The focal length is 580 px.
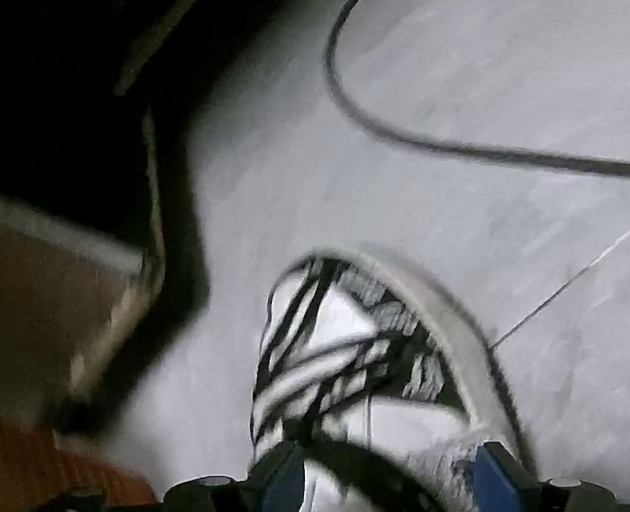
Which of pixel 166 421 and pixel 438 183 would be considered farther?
pixel 166 421

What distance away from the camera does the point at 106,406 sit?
56.2cm

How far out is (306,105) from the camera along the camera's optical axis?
48.3cm

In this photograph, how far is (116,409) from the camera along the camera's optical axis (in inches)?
21.39

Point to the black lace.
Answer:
[388, 510]

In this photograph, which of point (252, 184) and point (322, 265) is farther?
point (252, 184)

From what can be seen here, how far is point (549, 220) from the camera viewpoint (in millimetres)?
274

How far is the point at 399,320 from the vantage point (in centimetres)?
26.5

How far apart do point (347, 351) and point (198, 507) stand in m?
0.179

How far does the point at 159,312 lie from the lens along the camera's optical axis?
53.8cm

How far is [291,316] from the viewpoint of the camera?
29.5 cm

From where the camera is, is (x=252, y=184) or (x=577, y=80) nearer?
(x=577, y=80)

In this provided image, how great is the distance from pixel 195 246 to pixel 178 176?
0.426ft

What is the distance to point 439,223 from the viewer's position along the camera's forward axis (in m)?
0.327

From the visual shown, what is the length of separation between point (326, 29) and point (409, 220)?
10.33 inches

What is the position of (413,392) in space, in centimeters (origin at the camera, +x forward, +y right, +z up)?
(23.6, 4.1, -5.7)

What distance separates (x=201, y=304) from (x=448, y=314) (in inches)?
10.32

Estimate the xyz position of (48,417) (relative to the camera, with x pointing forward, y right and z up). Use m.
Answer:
(0.502, -0.261, -0.147)
